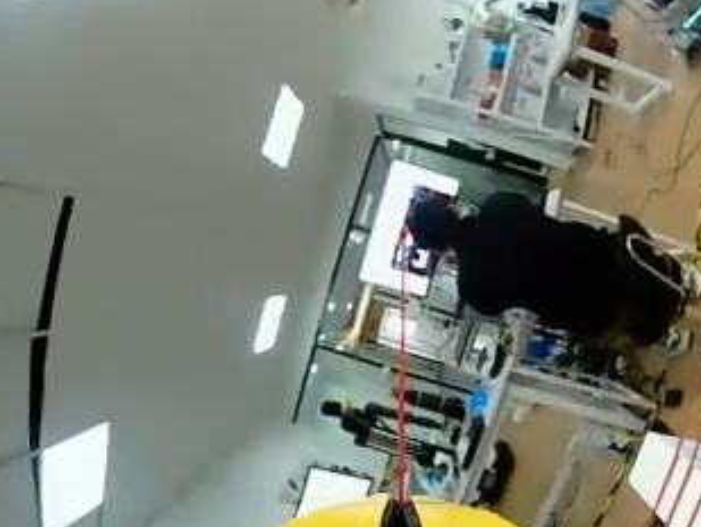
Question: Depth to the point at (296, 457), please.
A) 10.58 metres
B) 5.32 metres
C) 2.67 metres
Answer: B) 5.32 metres

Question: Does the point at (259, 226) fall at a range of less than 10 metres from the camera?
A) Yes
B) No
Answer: A) Yes

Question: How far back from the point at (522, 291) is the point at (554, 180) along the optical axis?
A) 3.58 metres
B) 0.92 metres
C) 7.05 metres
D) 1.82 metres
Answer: A) 3.58 metres

